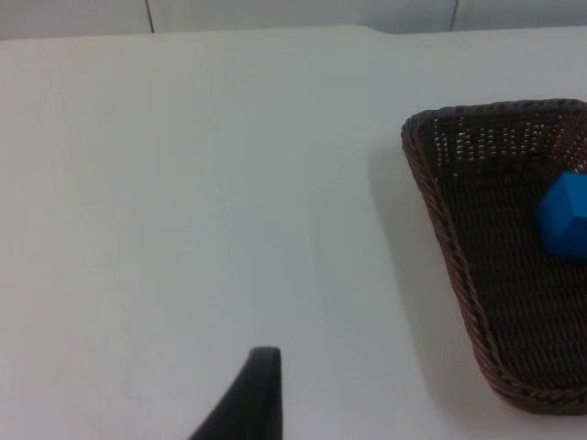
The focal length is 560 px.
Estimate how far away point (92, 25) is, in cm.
70.8
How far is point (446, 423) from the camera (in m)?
0.40
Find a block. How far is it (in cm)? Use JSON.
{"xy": [565, 215], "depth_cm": 45.7}
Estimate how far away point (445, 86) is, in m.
0.67
